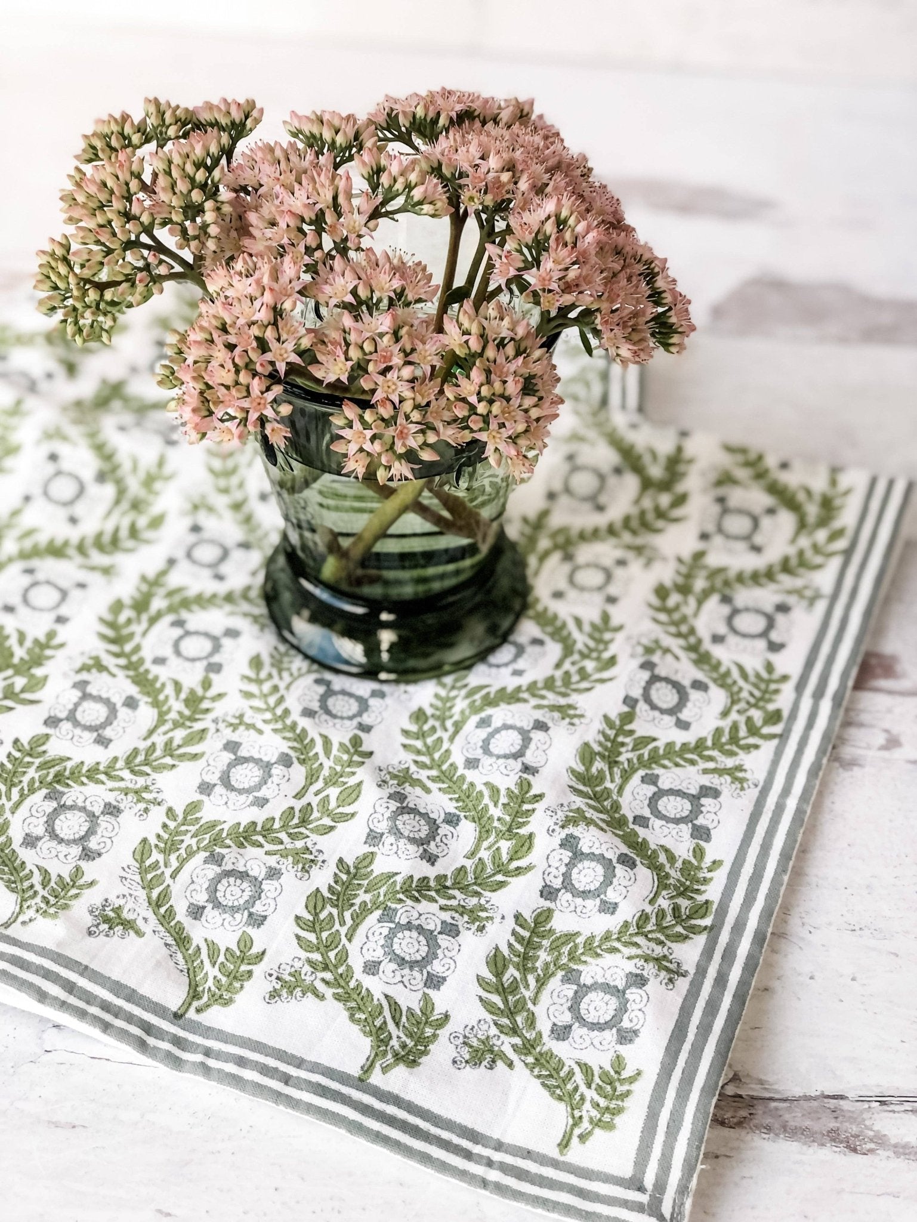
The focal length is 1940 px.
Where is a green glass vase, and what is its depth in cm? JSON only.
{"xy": [389, 556], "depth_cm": 66.3}
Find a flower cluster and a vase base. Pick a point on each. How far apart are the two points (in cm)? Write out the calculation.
Flower cluster: at (351, 285), depth ≈ 56.1 cm
Vase base: at (401, 622), depth ≈ 68.8 cm
Gap across the image ≈ 9.9 cm
Depth gap = 68.8 - 56.1 = 12.7 cm
Total distance = √(gap across the image² + depth gap²) = √(9.9² + 12.7²) = 16.1 cm
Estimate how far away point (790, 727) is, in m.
0.689
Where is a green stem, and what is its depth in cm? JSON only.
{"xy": [450, 263], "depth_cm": 60.1}
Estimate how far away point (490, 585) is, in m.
0.711
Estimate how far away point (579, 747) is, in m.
0.676
